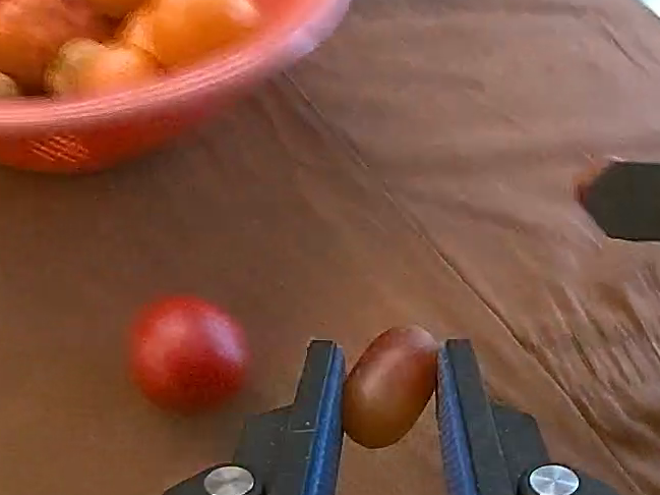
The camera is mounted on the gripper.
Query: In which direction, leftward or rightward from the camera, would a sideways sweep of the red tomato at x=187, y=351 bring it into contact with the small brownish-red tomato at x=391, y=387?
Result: rightward
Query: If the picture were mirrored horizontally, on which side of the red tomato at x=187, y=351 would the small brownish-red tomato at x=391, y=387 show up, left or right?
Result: left
